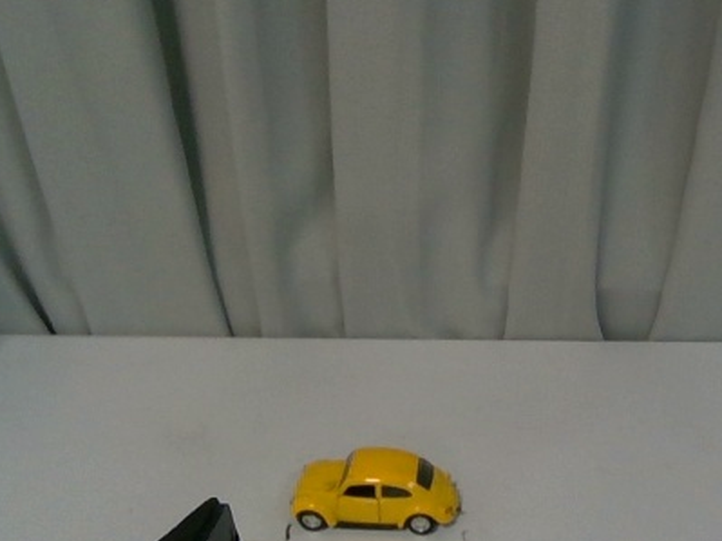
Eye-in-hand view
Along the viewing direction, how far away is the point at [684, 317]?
0.600 m

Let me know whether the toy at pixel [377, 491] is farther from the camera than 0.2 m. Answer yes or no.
yes

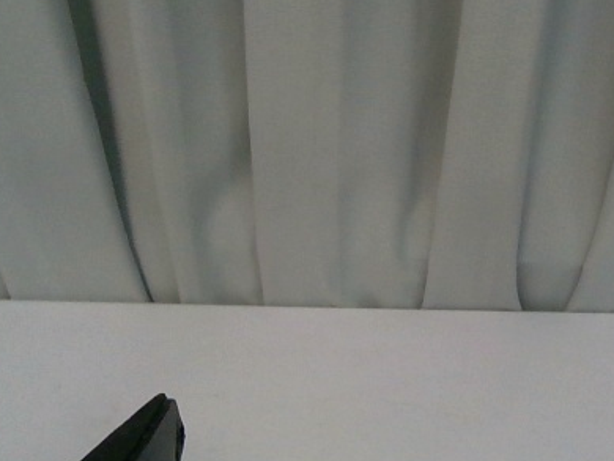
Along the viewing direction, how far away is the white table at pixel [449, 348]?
0.507 m

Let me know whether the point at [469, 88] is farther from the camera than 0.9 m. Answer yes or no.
no

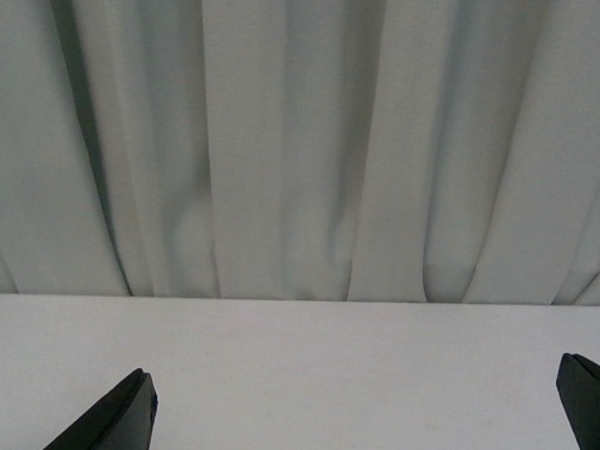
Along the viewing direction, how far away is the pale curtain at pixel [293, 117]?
0.435 m

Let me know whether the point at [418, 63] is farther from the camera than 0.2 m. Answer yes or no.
yes

